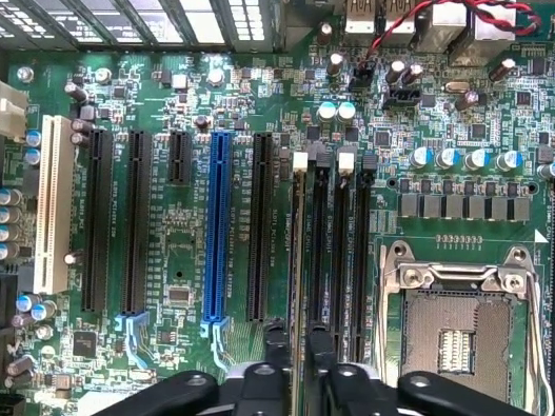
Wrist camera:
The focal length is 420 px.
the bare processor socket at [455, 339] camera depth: 20cm.
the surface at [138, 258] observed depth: 20cm.
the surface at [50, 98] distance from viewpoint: 21cm.
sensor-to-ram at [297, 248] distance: 20cm.
